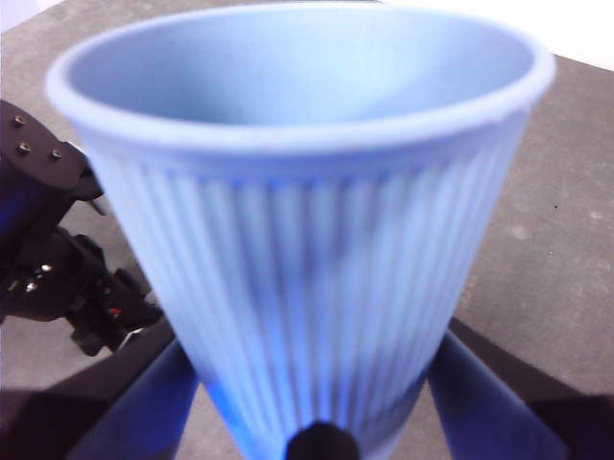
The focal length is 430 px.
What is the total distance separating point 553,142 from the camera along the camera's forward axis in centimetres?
51.6

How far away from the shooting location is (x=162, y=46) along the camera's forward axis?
0.090m

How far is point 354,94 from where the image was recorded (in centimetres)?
10.7

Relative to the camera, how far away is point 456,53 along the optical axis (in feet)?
0.290

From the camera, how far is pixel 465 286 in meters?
0.406

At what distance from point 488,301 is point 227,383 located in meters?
0.361

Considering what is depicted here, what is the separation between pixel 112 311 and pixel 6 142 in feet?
0.462

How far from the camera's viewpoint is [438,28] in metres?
0.090

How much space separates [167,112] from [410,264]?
63mm

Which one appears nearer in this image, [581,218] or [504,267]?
[504,267]

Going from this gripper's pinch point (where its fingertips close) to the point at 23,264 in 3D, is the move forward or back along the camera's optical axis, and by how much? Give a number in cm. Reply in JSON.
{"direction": "forward", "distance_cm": 11.6}

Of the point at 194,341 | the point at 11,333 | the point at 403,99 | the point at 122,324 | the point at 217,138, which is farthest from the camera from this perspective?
the point at 11,333

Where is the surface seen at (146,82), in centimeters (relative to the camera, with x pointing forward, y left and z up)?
(8.8, 3.4, 2.9)

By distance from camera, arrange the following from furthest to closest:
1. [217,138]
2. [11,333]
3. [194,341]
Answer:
[11,333], [194,341], [217,138]

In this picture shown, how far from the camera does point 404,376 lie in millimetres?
85

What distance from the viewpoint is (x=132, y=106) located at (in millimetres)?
84

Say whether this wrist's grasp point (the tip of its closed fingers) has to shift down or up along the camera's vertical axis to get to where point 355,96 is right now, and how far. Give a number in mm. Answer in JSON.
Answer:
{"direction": "up", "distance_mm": 59}

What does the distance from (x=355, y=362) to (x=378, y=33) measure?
7.2 cm

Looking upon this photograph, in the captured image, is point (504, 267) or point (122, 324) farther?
point (504, 267)

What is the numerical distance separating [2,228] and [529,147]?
513 millimetres

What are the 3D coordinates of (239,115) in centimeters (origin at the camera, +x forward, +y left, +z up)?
(10.8, 1.9, 2.8)

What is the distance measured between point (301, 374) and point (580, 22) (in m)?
0.674

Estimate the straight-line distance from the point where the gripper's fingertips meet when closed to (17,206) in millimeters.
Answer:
185

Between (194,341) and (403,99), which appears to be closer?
(194,341)

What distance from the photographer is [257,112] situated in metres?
0.110

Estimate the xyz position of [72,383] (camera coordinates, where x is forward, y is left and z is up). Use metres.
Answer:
(0.072, 0.040, -0.026)

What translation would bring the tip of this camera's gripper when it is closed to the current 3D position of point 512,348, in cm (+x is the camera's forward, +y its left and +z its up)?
(23.7, -16.9, -7.6)
